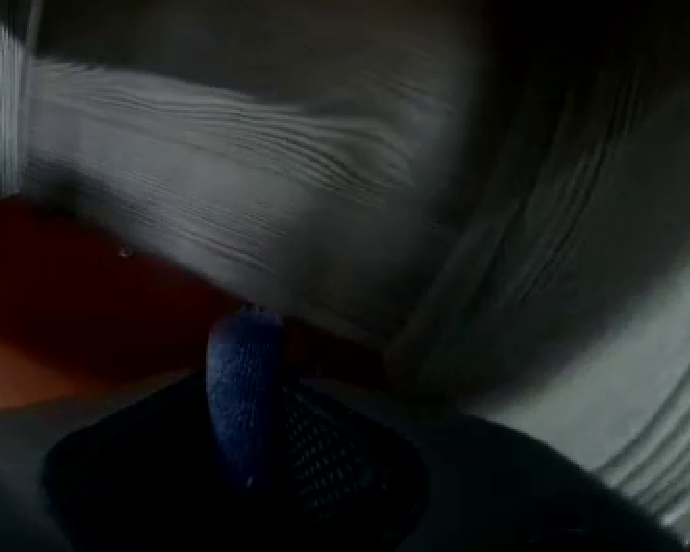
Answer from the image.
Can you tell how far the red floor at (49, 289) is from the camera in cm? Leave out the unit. 10
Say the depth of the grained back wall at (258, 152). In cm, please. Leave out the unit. 13
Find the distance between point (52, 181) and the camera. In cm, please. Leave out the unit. 13
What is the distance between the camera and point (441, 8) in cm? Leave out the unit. 10
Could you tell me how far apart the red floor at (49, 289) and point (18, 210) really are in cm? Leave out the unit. 10
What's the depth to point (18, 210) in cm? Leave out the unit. 11
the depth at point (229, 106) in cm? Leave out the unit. 12
